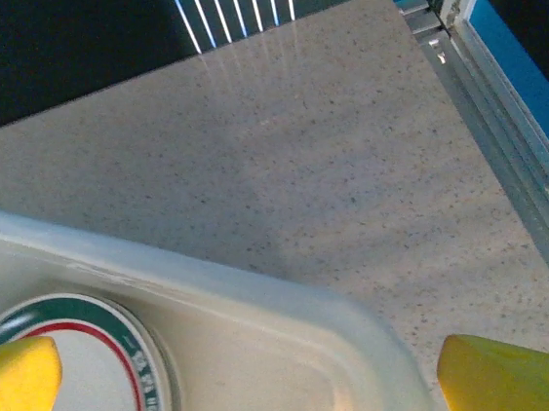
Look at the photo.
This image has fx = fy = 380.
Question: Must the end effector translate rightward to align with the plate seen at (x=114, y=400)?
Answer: no

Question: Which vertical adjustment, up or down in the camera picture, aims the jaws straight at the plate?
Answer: down

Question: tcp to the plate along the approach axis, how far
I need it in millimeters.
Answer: 111mm

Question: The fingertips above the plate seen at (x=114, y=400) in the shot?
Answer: yes

